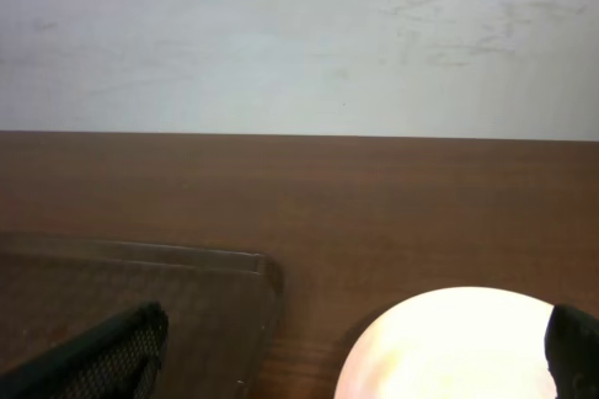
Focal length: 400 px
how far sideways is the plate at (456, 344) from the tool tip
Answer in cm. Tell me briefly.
Roughly 7.3 cm right for the plate at (456, 344).
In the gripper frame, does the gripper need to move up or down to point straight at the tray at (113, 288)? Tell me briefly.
It's down.
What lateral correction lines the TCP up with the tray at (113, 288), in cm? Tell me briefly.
Something like 21.3 cm left.
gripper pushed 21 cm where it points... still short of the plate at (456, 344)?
no
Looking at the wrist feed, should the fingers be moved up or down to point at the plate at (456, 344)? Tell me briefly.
Down, in the image.
